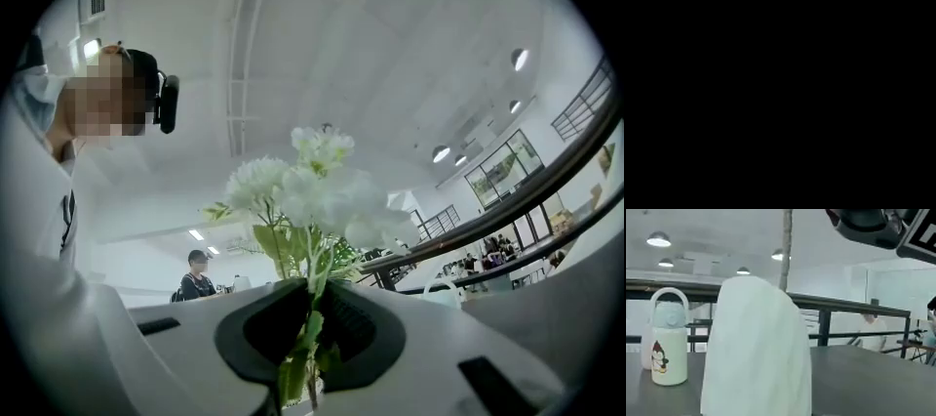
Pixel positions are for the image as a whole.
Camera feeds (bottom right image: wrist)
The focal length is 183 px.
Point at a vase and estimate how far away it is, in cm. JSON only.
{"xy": [754, 415], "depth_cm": 8.5}
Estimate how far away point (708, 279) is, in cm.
639.8
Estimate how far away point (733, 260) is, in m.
6.324
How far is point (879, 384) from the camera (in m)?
0.451
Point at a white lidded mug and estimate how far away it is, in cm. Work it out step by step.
Position in the image: (669, 352)
Endpoints: (650, 336), (686, 337)
Size in pixels = sqrt((686 - 650)^2 + (337 - 336)^2) = 36 px
True size ≈ 7.8 cm
Depth = focal length * true size / size in pixels = 183 * 7.8 / 36 = 39.6 cm
